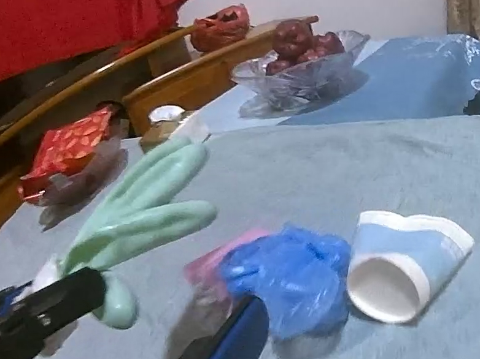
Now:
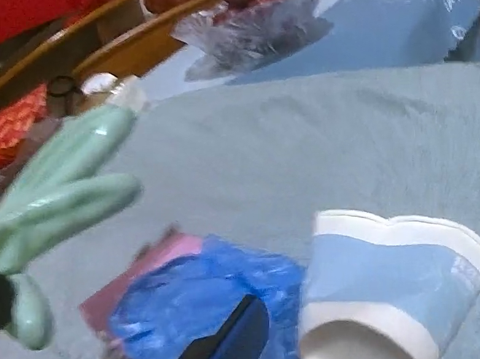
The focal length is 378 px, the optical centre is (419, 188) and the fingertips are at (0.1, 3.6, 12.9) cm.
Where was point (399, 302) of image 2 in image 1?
[411, 254]
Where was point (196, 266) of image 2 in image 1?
[279, 238]
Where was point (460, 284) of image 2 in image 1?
[446, 253]
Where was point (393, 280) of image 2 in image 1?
[406, 245]
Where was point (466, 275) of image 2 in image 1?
[451, 249]
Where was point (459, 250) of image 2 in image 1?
[448, 234]
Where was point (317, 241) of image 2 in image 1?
[360, 227]
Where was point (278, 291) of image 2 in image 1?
[335, 255]
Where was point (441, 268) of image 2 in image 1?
[435, 242]
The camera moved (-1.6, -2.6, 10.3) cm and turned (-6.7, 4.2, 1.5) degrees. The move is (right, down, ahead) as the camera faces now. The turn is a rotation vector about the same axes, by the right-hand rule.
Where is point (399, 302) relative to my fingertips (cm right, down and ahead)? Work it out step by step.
Same point in image 1: (411, 254)
Lens distortion: small
With the camera's turn undone = (411, 254) rotated by (6.7, -4.2, -1.5) degrees = (385, 210)
Parallax in y = 210 − 302 = -92 px
Pixels from centre = 210 − 188 = 22 px
Depth = (focal length × move down − pixels from centre × move ahead) ÷ parallax = (378 × (-2.6) − 22 × 10.3) ÷ (-92) = (-982.8 − 226.6) ÷ (-92) = -1209.4 ÷ (-92) = 13.1 cm
Right of the camera = (x − centre x) × depth ÷ focal length = (399 − 419) × 13.1 ÷ 378 = -0.7 cm
Down from the camera = (y − centre y) × depth ÷ focal length = (302 − 188) × 13.1 ÷ 378 = 4.0 cm
Offset = (right, down, depth) − fingertips = (-0.7, 4.0, 13.1) − (0.1, 3.6, 12.9) = (-0.8, 0.4, 0.2) cm
Between the fingers? yes
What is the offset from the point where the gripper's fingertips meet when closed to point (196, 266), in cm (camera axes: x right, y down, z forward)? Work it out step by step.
Same point in image 1: (279, 238)
Lens distortion: too large to triangulate
Depth by eye ≈ 13.9 cm
Right of the camera ≈ -9.5 cm
Down from the camera ≈ 3.3 cm
Offset = (right, down, depth) − fingertips = (-9.5, 3.3, 13.9) − (0.1, 3.6, 12.9) = (-9.6, -0.3, 1.0) cm
Between the fingers? no
